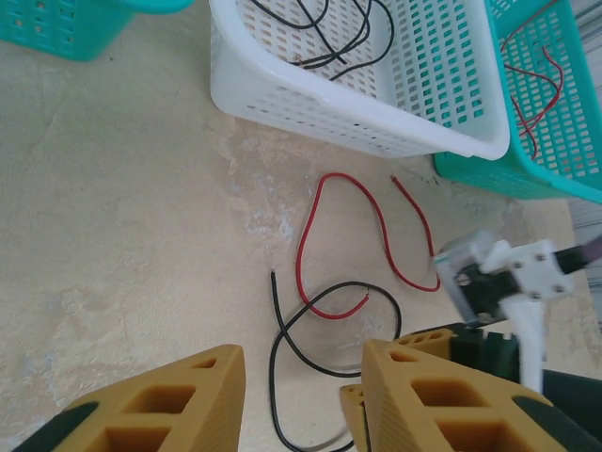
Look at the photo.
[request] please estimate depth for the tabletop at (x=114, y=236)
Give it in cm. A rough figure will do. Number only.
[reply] 22
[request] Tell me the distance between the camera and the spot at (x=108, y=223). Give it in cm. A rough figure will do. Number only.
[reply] 22
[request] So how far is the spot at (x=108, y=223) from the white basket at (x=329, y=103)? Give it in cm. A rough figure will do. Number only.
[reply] 15
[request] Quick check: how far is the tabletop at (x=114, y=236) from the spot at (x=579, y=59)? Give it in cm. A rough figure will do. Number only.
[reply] 61
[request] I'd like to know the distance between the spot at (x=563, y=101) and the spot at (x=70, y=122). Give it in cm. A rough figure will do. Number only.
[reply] 59
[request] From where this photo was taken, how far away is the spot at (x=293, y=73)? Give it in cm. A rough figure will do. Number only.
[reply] 19
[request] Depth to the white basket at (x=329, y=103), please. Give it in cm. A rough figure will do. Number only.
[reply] 20
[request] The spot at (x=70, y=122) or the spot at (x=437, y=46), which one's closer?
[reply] spot at (x=70, y=122)
